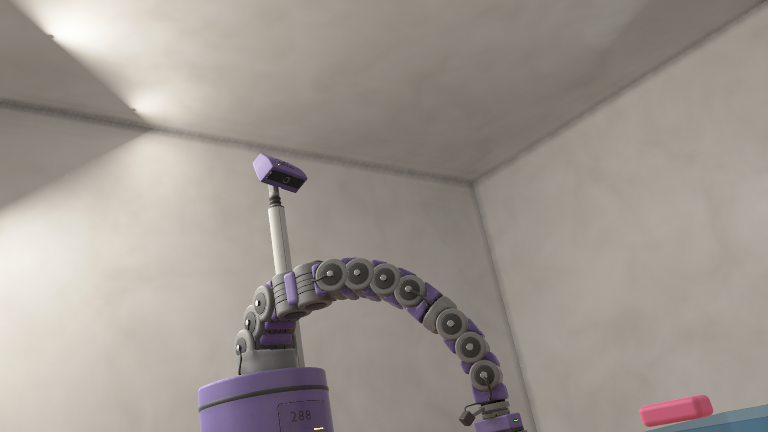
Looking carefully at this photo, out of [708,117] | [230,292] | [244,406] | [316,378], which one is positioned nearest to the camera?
[244,406]

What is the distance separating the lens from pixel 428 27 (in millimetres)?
2623

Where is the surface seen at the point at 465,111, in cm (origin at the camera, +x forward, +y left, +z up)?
(334.5, -44.2, 56.7)

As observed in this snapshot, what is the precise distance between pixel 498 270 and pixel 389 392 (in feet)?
4.141

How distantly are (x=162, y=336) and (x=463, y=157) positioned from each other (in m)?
2.118

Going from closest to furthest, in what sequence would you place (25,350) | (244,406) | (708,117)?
(244,406)
(25,350)
(708,117)

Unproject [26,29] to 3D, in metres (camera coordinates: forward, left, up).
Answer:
(2.216, 1.285, 0.670)

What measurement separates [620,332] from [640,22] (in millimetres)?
1599

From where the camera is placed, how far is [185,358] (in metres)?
2.599

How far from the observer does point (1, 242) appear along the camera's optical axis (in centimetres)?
235.2

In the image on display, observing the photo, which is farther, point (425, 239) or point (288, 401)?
point (425, 239)

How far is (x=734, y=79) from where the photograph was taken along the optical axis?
9.780 ft

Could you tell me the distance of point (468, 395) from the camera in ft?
11.418

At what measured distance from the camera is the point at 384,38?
8.652 feet

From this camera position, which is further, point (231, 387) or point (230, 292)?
point (230, 292)

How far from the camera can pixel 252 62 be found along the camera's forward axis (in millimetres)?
2624

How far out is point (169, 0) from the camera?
221.3cm

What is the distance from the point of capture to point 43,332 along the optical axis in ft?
7.598

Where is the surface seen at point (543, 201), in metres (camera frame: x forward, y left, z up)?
(3.805, -0.984, 0.089)

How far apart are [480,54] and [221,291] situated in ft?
5.326

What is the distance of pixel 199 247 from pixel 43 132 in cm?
80.9

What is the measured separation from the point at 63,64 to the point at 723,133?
2.972m

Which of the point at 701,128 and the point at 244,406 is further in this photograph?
the point at 701,128
